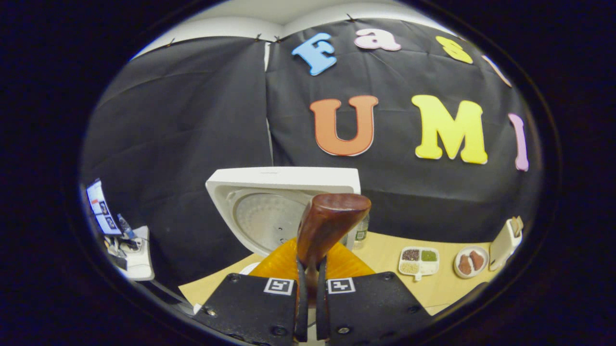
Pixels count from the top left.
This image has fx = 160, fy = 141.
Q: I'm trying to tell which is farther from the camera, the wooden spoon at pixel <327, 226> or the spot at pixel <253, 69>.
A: spot at pixel <253, 69>
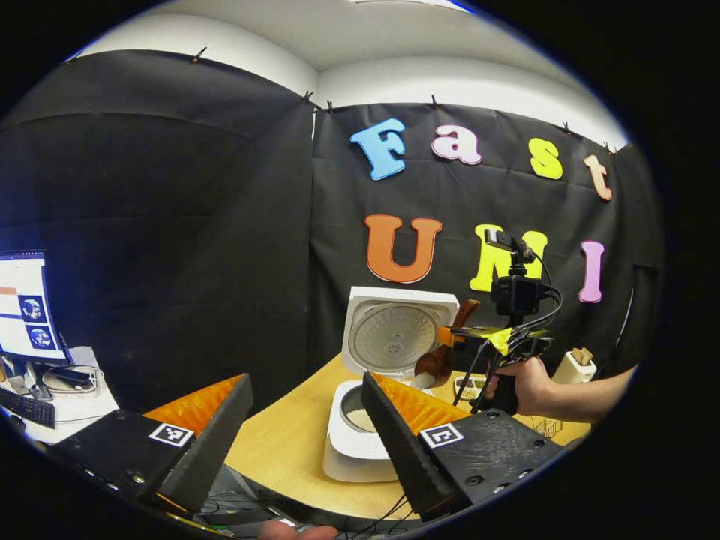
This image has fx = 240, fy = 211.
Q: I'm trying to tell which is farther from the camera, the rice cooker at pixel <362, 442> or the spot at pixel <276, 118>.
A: spot at pixel <276, 118>
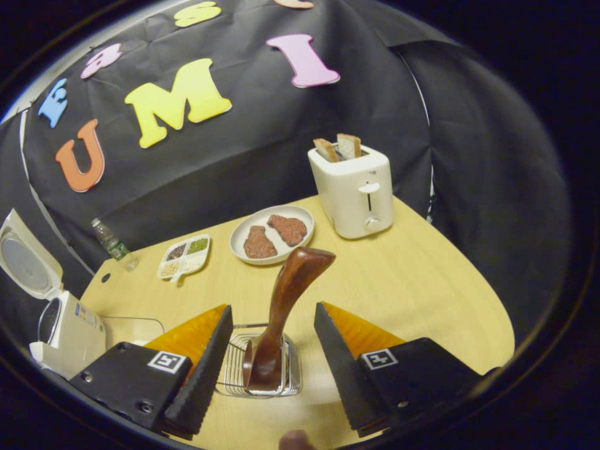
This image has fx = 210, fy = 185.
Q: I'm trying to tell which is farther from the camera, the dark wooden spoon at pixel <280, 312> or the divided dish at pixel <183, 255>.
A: divided dish
